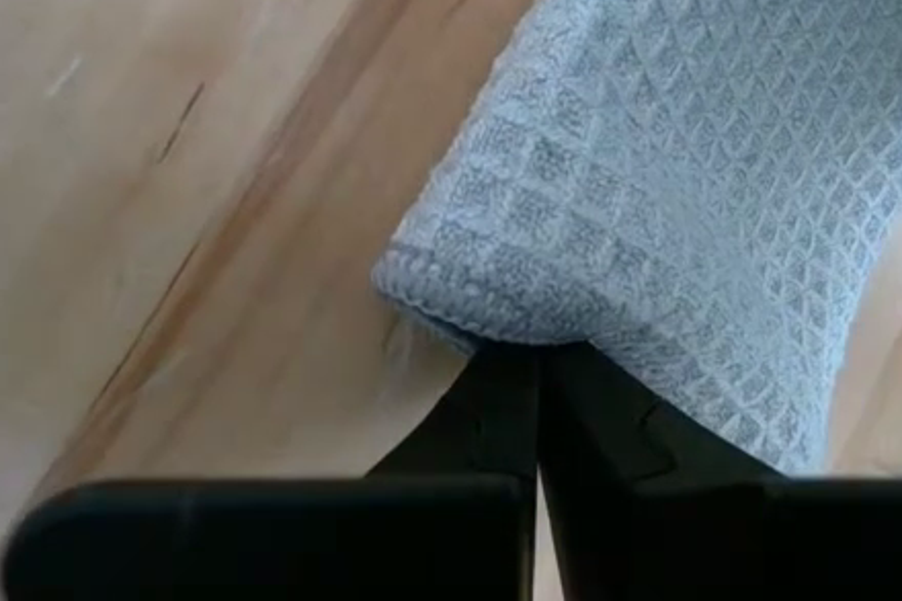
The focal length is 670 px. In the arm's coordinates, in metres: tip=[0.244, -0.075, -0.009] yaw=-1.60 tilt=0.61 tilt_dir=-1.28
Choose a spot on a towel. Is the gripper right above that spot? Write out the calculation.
Towel: at (501, 318)
Where the gripper would land: (522, 350)
Error right in the picture ~ -0.015 m
Error up in the picture ~ 0.012 m
Picture right, in the arm's axes = (cos(yaw), sin(yaw)) = (cos(-1.60), sin(-1.60)) = (-0.029, -1.000)
Picture up, in the arm's axes = (-sin(yaw), cos(yaw)) = (1.000, -0.029)
Move = error right * picture right + error up * picture up = -0.015 * (-0.029, -1.000) + 0.012 * (1.000, -0.029) = (0.012, 0.015) m
Target = tip + move = (0.244, -0.075) + (0.012, 0.015) = (0.256, -0.060) m
Distance to move = sqrt(0.012**2 + 0.015**2) = 0.019 m
Lined up (within 0.02 m)? 0.019 < 0.02, so yes
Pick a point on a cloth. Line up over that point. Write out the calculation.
Cloth: at (734, 107)
Where the gripper would land: (522, 350)
Error right in the picture ~ 0.037 m
Error up in the picture ~ 0.040 m
Picture right, in the arm's axes = (cos(yaw), sin(yaw)) = (cos(-1.60), sin(-1.60)) = (-0.029, -1.000)
Picture up, in the arm's axes = (-sin(yaw), cos(yaw)) = (1.000, -0.029)
Move = error right * picture right + error up * picture up = 0.037 * (-0.029, -1.000) + 0.040 * (1.000, -0.029) = (0.039, -0.038) m
Target = tip + move = (0.244, -0.075) + (0.039, -0.038) = (0.283, -0.113) m
Distance to move = sqrt(0.039**2 + (-0.038)**2) = 0.054 m
Lined up before the move (within 0.02 m)? 0.054 >= 0.02, so no
